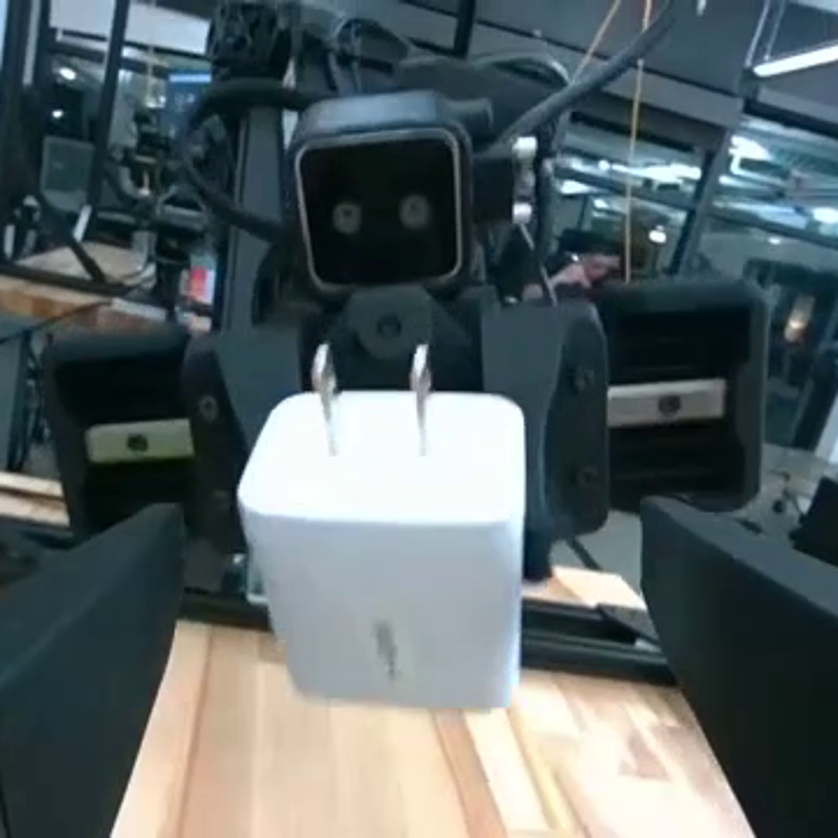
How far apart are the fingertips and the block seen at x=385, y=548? roughly 0.011 metres
